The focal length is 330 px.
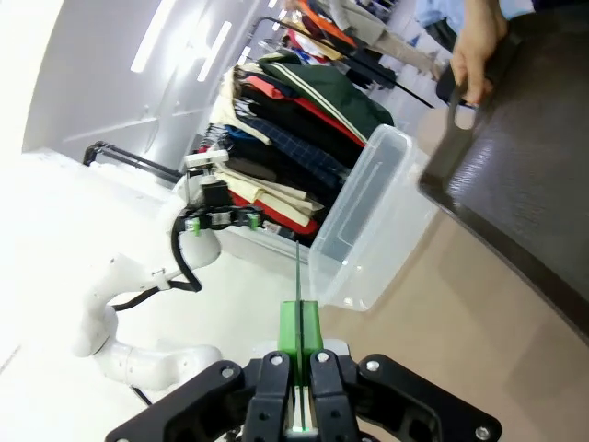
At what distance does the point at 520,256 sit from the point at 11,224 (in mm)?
2701

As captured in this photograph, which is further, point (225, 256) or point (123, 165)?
point (123, 165)

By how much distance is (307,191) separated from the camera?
73.64 inches

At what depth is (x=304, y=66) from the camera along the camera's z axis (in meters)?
1.520

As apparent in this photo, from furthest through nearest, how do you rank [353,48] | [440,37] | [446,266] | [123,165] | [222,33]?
[222,33] > [353,48] > [123,165] > [440,37] > [446,266]

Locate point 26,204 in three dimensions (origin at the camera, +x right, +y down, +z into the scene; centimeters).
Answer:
(-180.8, -15.3, 170.1)

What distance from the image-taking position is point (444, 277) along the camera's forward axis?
16.89 inches

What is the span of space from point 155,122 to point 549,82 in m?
4.250

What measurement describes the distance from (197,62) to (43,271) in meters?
3.532

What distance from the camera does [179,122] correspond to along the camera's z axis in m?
4.845

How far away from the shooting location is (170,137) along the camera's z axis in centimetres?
473.8

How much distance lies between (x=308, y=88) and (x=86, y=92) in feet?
5.805

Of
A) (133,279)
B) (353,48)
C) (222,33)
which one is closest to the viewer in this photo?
(133,279)

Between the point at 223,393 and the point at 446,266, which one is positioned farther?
the point at 446,266

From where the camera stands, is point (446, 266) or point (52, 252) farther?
point (52, 252)

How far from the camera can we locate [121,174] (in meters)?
1.960

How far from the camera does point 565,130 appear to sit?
0.248 meters

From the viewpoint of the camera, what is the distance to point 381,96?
13.776 ft

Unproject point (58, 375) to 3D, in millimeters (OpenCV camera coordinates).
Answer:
(-2097, 1304, 2189)

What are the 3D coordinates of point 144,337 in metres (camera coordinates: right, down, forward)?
(-1.025, 0.742, 2.003)

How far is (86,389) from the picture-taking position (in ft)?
7.218

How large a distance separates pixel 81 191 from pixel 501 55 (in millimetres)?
2031

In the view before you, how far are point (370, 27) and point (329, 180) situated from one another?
70.03 inches
